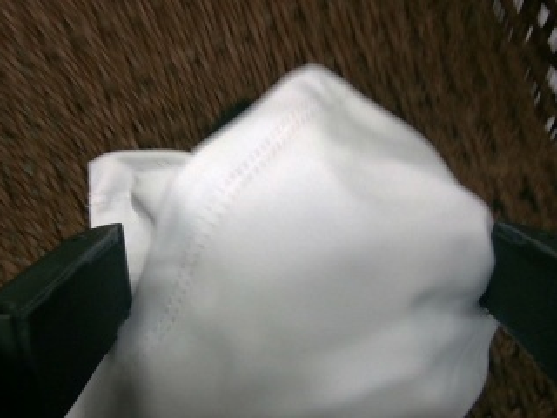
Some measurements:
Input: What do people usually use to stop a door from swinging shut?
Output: A doorstop
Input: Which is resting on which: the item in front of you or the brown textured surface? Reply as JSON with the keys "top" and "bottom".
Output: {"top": "item in front of you", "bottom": "brown textured surface"}
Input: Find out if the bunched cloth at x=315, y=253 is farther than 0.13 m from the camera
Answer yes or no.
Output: no
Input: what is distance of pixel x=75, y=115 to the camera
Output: about 0.151 m
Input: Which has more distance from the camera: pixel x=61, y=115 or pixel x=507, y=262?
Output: pixel x=61, y=115
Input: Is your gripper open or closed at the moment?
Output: Open
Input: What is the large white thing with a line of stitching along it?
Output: It is a piece of white cloth, possibly a garment.
